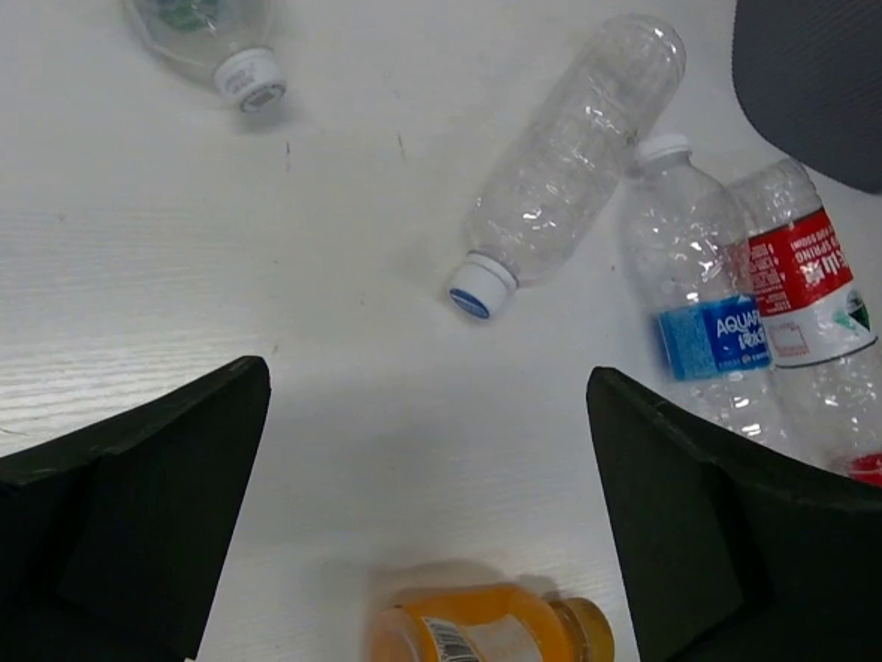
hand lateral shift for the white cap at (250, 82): 0.086 m left.
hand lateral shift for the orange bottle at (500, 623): 0.030 m right.
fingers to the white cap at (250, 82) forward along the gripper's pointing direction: 0.166 m.
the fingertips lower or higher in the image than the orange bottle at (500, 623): Higher.
